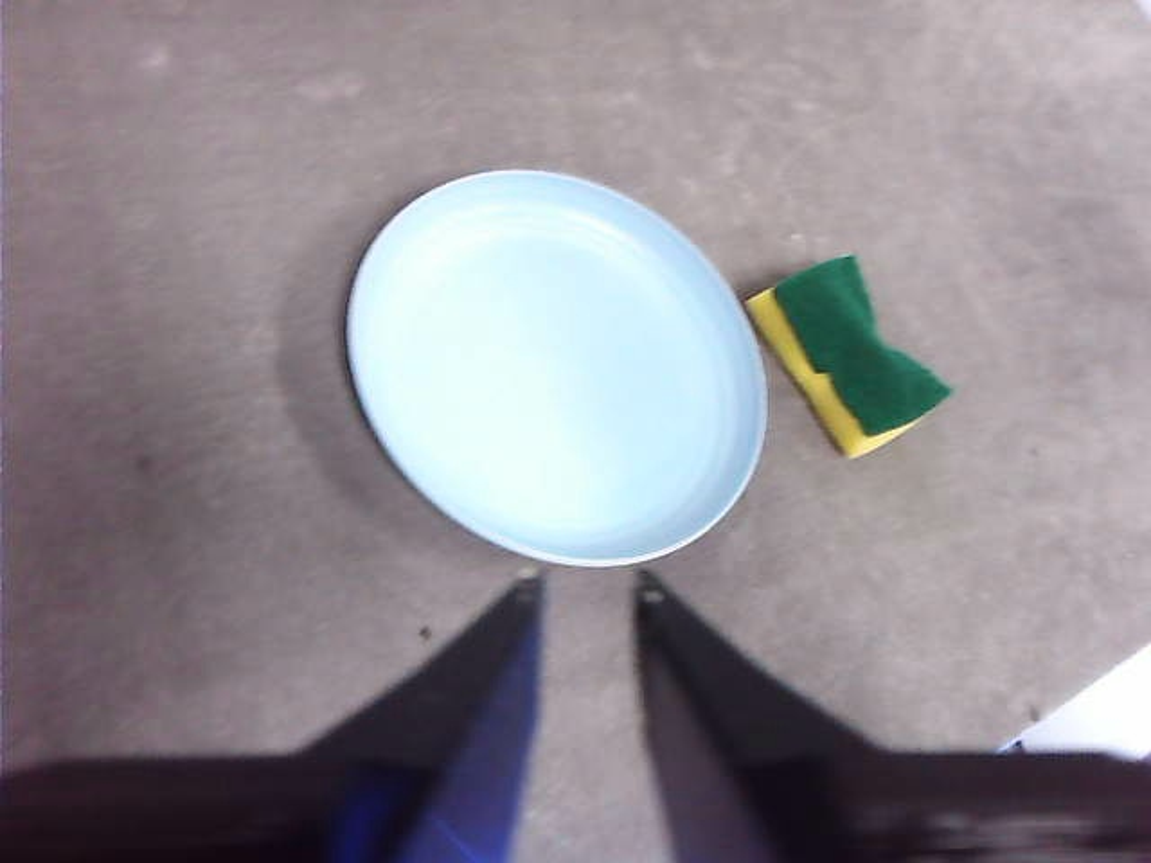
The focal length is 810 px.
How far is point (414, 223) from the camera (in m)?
0.379
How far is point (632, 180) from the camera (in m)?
0.477
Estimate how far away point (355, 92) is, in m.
0.423
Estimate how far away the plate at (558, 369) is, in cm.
37.7
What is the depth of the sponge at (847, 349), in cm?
44.3
